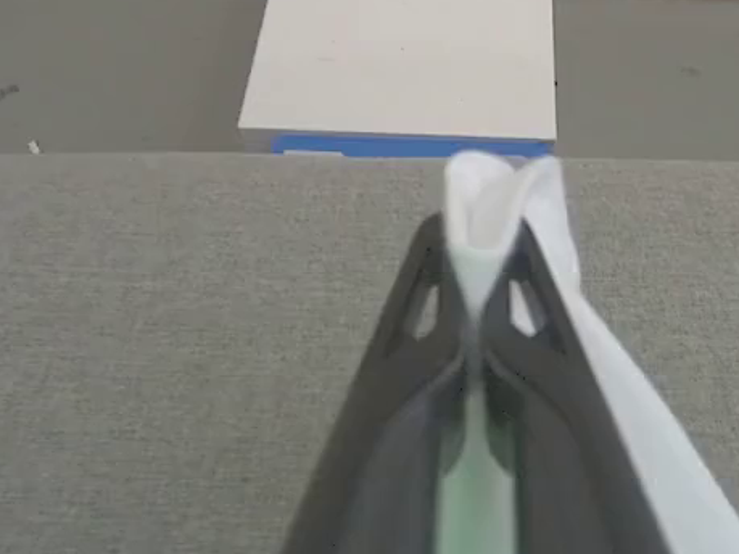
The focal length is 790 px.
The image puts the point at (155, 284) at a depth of 25.8cm.
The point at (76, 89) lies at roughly 77.8cm from the camera.
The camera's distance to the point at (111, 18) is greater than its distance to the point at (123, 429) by 58.0cm.
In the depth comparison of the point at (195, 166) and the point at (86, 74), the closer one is the point at (195, 166).
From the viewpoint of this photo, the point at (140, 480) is 22.7cm away.
